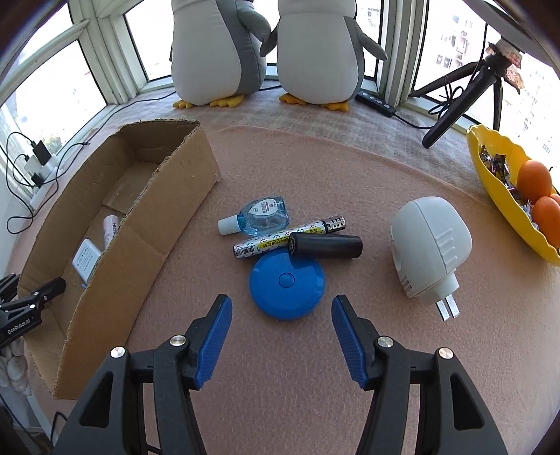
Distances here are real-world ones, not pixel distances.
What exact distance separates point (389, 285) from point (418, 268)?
3.8cm

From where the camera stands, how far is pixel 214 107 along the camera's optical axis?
29.6 cm

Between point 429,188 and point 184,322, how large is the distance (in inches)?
10.17

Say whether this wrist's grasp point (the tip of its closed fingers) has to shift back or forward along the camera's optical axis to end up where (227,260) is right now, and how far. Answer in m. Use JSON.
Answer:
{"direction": "forward", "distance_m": 0.034}

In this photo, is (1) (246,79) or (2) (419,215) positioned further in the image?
(1) (246,79)

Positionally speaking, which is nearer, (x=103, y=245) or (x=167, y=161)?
(x=167, y=161)

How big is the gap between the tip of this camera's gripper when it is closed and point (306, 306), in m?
0.015

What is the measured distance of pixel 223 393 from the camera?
117 millimetres

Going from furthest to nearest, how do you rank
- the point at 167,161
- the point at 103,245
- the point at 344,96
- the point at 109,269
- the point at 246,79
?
the point at 246,79, the point at 344,96, the point at 103,245, the point at 167,161, the point at 109,269

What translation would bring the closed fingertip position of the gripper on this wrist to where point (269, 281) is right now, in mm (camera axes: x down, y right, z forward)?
(-12, -9, 11)

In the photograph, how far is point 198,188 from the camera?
174mm

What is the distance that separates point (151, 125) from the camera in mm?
175

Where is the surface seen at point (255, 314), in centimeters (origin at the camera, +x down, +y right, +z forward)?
(4.9, -1.8, 14.2)

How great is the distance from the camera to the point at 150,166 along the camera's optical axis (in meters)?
0.224

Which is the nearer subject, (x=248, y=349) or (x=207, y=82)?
(x=248, y=349)

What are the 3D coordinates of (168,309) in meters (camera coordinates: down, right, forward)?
(0.052, -0.088, 0.146)

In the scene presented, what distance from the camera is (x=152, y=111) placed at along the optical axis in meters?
0.338

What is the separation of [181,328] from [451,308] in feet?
0.610

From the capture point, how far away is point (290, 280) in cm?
13.9

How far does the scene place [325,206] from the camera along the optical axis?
17.9 cm

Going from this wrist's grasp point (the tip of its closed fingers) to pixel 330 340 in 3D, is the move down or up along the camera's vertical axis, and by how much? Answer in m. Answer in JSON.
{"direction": "down", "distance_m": 0.028}

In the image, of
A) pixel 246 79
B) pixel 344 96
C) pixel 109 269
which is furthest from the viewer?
pixel 246 79

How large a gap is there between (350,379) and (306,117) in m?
0.293

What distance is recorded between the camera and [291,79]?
23.9 cm

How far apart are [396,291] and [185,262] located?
16.6 centimetres

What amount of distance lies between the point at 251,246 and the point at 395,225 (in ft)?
0.324

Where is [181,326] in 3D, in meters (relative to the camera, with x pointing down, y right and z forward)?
(0.062, -0.074, 0.140)
